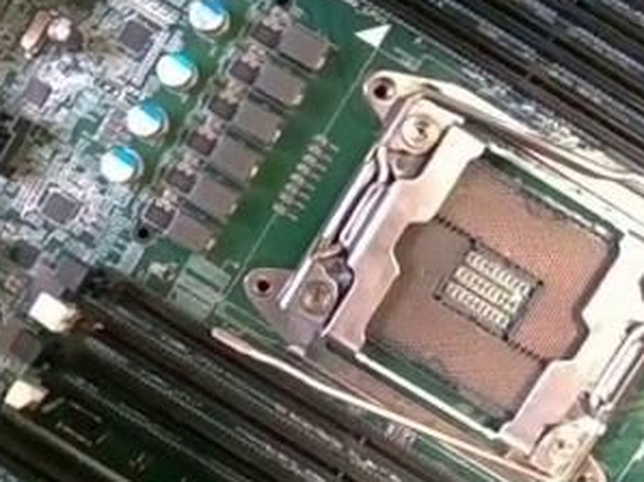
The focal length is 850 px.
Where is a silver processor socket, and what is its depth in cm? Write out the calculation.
Location: (489, 295)
Opposite edges: (420, 430), (567, 141)
Apparent size = √((567 − 420)² + (430 − 141)²) = 324 px
Real size ≈ 7.7 cm
Distance = focal length × real size / apparent size = 850 × 7.7 / 324 = 20.2 cm
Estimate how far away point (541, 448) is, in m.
0.20
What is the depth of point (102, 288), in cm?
19.9
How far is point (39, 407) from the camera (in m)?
0.20
